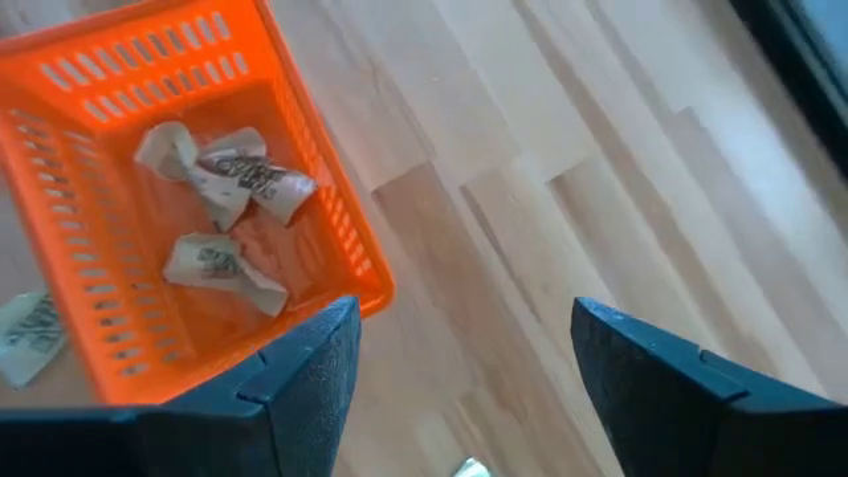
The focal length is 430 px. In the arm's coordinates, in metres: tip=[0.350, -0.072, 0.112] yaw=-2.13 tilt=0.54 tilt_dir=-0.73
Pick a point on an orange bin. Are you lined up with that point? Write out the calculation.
Orange bin: pixel (163, 60)
Going straight down, the gripper lands at: (427, 315)
Offset right in the image ≈ -0.125 m
Offset up in the image ≈ 0.114 m
Image right, in the arm's axes = (cos(yaw), sin(yaw)) = (cos(-2.13), sin(-2.13)) = (-0.531, -0.848)
Image up, in the arm's axes = (-sin(yaw), cos(yaw)) = (0.848, -0.531)
Move = offset right · image right + offset up · image up = -0.125 · (-0.531, -0.848) + 0.114 · (0.848, -0.531) = (0.163, 0.045) m
Target = tip + move = (0.350, -0.072) + (0.163, 0.045) = (0.513, -0.027) m
Distance to move = √(0.163² + 0.045²) = 0.169 m
Lined up (within 0.02 m)? 0.169 ≥ 0.02, so no
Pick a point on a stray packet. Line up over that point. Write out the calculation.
Stray packet: pixel (207, 264)
Going straight down, the gripper lands at: (427, 315)
Offset right in the image ≈ -0.109 m
Offset up in the image ≈ 0.024 m
Image right, in the arm's axes = (cos(yaw), sin(yaw)) = (cos(-2.13), sin(-2.13)) = (-0.531, -0.848)
Image up, in the arm's axes = (-sin(yaw), cos(yaw)) = (0.848, -0.531)
Move = offset right · image right + offset up · image up = -0.109 · (-0.531, -0.848) + 0.024 · (0.848, -0.531) = (0.078, 0.080) m
Target = tip + move = (0.350, -0.072) + (0.078, 0.080) = (0.428, 0.008) m
Distance to move = √(0.078² + 0.080²) = 0.112 m
Lined up already (within 0.02 m)? 0.112 ≥ 0.02, so no
